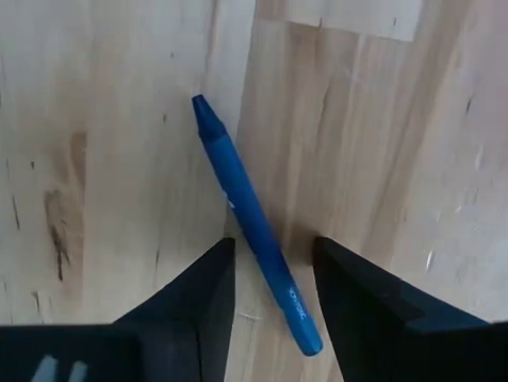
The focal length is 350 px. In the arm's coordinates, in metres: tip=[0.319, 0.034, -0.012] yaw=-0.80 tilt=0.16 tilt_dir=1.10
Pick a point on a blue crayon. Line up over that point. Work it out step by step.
Blue crayon: at (251, 225)
Spot straight below the gripper: (280, 252)
Gap right in the image ~ -0.009 m
Gap up in the image ~ 0.010 m
Image right, in the arm's axes = (cos(yaw), sin(yaw)) = (cos(-0.80), sin(-0.80)) = (0.697, -0.717)
Image up, in the arm's axes = (-sin(yaw), cos(yaw)) = (0.717, 0.697)
Move = gap right * image right + gap up * image up = -0.009 * (0.697, -0.717) + 0.010 * (0.717, 0.697) = (0.001, 0.013) m
Goal = tip + move = (0.319, 0.034) + (0.001, 0.013) = (0.320, 0.047) m
Length of the move = sqrt(0.001**2 + 0.013**2) = 0.013 m
Lined up to begin with (within 0.02 m)? 0.013 < 0.02, so yes
